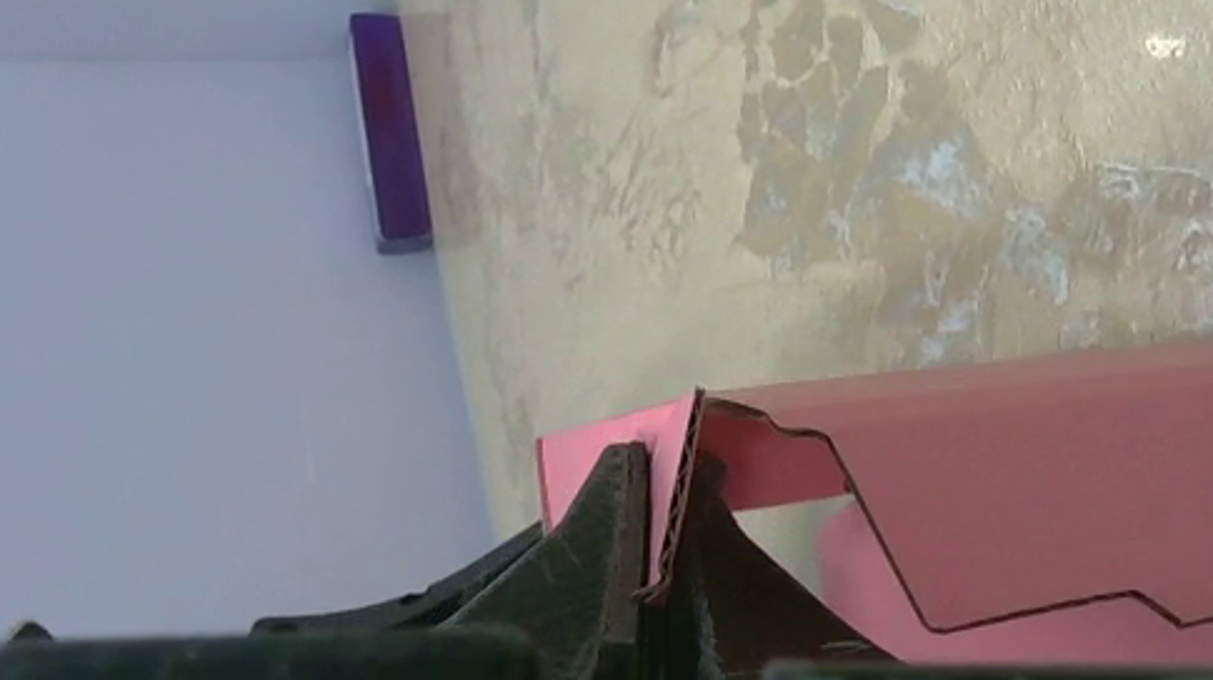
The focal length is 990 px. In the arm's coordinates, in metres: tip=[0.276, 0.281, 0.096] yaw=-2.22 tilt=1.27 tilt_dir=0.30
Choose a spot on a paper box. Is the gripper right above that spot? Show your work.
Paper box: at (1194, 503)
Spot straight below the gripper: (1089, 406)
Offset right in the image ≈ 0.060 m
Offset up in the image ≈ 0.015 m, after correcting for the viewing angle (in raw pixels, the point is below the landing spot)
Image right, in the arm's axes = (cos(yaw), sin(yaw)) = (cos(-2.22), sin(-2.22)) = (-0.605, -0.797)
Image up, in the arm's axes = (-sin(yaw), cos(yaw)) = (0.797, -0.605)
Move = offset right × image right + offset up × image up = 0.060 × (-0.605, -0.797) + 0.015 × (0.797, -0.605) = (-0.024, -0.057) m
Goal = tip + move = (0.276, 0.281) + (-0.024, -0.057) = (0.252, 0.224) m
Distance to move = √((-0.024)² + (-0.057)²) = 0.062 m
Lined up (within 0.02 m)? 0.062 ≥ 0.02, so no
